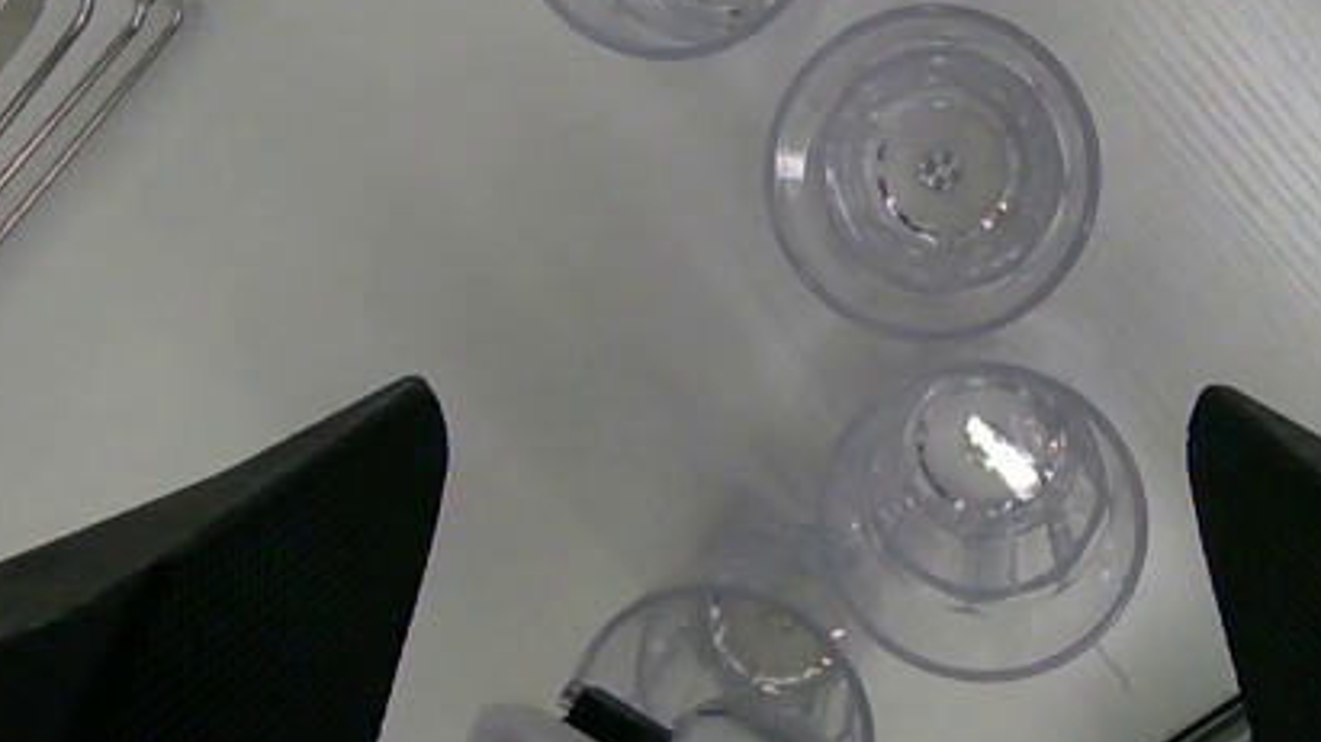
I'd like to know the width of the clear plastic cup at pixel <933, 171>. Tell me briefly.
Somewhere near 10.3 cm.
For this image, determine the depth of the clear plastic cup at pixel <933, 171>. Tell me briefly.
Depth: 39.6 cm.
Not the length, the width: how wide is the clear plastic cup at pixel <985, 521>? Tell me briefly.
roughly 10.4 cm
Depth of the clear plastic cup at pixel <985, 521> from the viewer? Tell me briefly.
Maybe 40.5 cm.
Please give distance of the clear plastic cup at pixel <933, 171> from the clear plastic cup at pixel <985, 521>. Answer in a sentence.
I'd say 11.4 cm.
